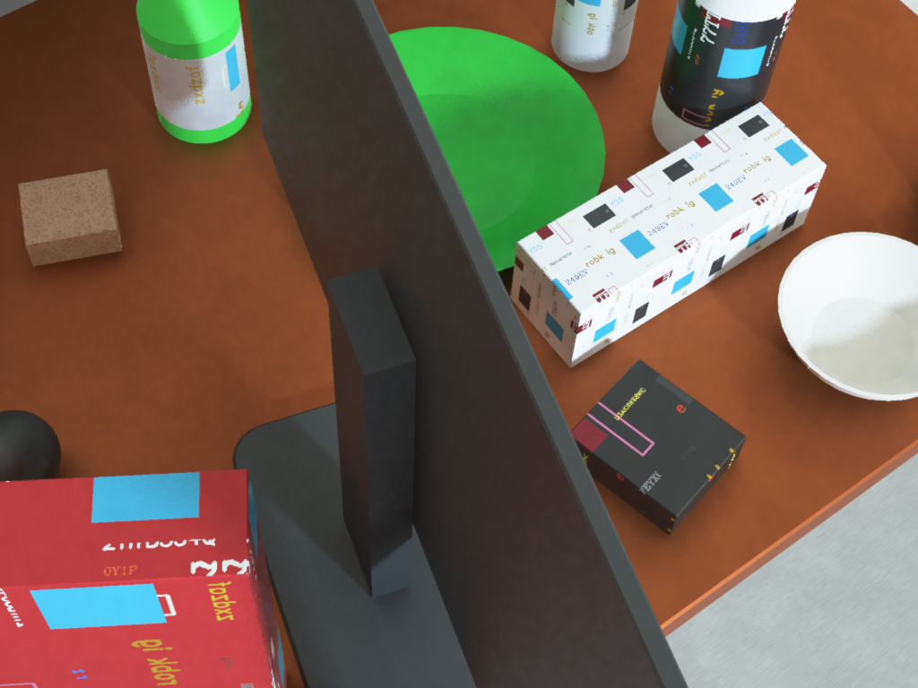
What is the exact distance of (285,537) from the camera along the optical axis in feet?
3.062

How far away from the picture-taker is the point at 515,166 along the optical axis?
109.6 centimetres

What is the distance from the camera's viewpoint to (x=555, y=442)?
1.654ft

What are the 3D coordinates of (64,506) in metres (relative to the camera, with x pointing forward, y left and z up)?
(0.656, 0.171, -0.071)

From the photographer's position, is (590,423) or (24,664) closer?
(24,664)

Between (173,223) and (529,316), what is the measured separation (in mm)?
260

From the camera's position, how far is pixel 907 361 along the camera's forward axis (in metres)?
1.022

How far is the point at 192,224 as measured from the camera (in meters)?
1.065

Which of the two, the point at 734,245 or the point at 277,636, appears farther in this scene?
the point at 734,245

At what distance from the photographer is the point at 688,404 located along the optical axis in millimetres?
971

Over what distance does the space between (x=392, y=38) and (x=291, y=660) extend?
47.8 cm

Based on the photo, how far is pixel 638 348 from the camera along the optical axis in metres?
1.025

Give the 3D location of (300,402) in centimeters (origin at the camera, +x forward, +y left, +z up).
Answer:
(99.4, 10.4, -3.9)

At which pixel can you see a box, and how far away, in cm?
(655, 446), 95.4 cm

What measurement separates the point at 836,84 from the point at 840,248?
0.179m

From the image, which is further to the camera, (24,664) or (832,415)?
(832,415)

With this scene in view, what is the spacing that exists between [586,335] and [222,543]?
0.396 meters

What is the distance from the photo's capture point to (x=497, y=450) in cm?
58.6
